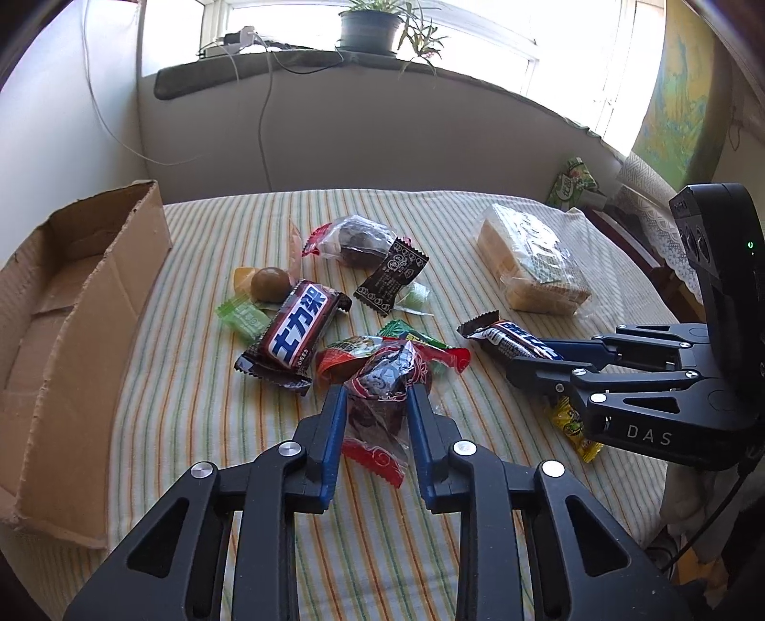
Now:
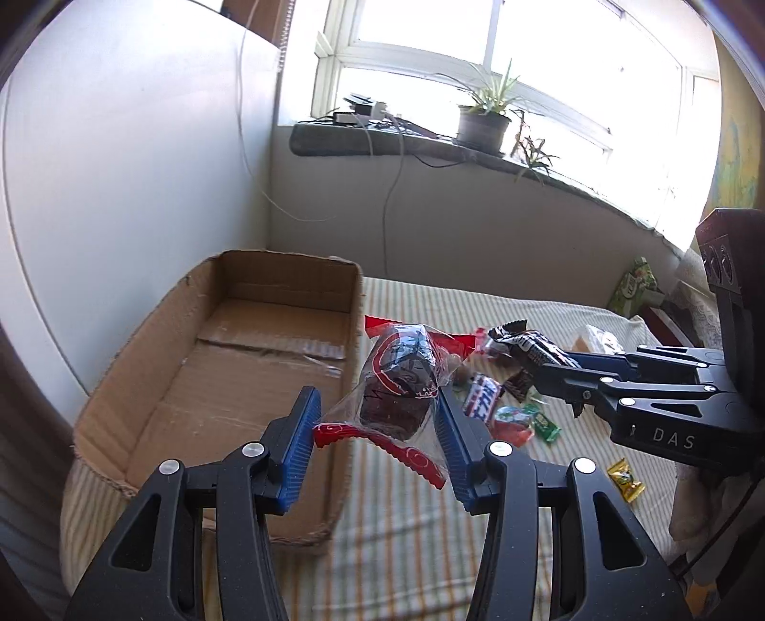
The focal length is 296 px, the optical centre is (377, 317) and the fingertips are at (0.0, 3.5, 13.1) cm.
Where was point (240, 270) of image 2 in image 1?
[67, 230]
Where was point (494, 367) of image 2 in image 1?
[346, 272]
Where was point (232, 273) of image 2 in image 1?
[62, 236]
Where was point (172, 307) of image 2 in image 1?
[2, 289]
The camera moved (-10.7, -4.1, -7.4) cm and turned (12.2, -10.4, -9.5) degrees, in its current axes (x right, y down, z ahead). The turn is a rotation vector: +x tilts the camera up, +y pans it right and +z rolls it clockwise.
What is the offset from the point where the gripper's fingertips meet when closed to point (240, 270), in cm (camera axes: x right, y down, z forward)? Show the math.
Match in image 1: (67, 230)
Lens distortion: too large to triangulate
Estimated depth ~ 30.0 cm
Right of the camera ~ -15.2 cm
Down from the camera ~ -5.2 cm
From the fingertips = (right, down, depth) - fingertips = (-15.2, -5.2, 30.0) - (0.0, 3.5, 13.1) = (-15.2, -8.7, 16.9) cm
Between the fingers? no
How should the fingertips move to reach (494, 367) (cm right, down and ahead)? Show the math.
Match in image 1: (346, 272)
Lens distortion: too large to triangulate
Estimated depth ~ 29.3 cm
Right of the camera ~ 12.5 cm
Down from the camera ~ 5.2 cm
From the fingertips = (right, down, depth) - fingertips = (12.5, 5.2, 29.3) - (0.0, 3.5, 13.1) = (12.5, 1.7, 16.2) cm
Between the fingers? no
